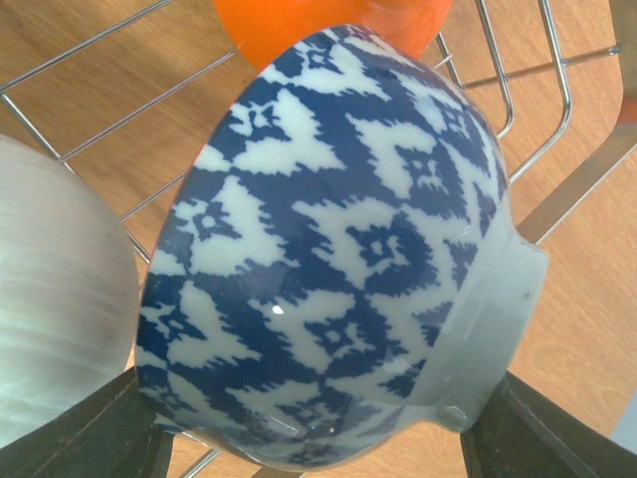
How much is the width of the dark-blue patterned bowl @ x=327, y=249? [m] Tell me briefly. A gripper closing on the dark-blue patterned bowl @ x=327, y=249 needs an opening of about 0.067 m.
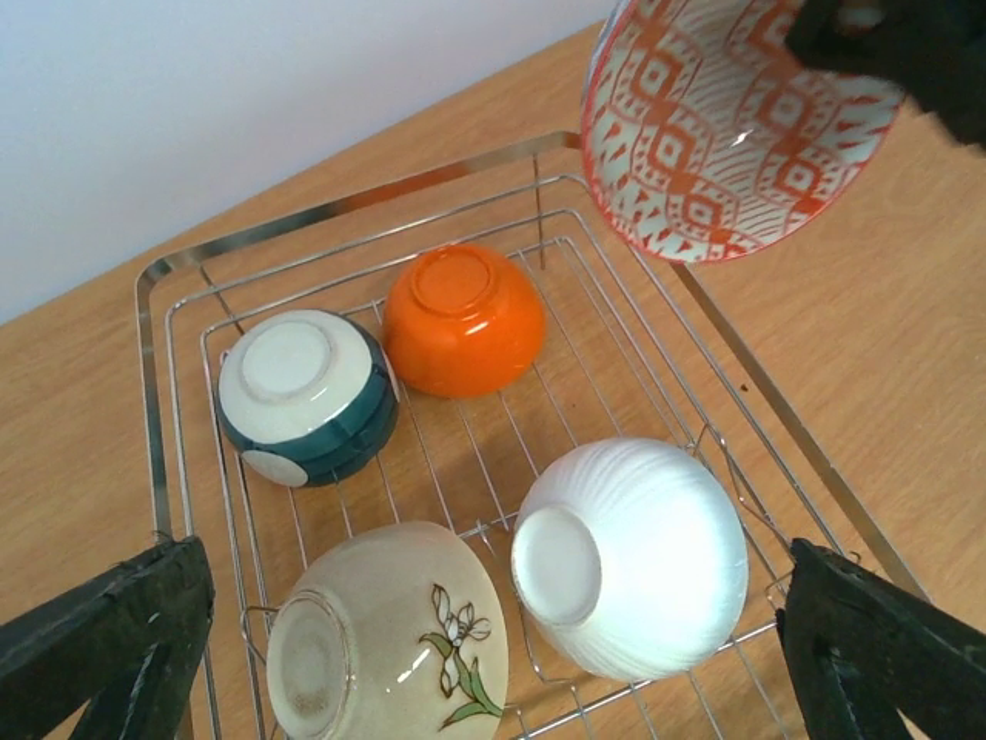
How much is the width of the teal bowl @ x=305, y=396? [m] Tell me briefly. A gripper closing on the teal bowl @ x=305, y=396 needs an opening of about 0.106 m.
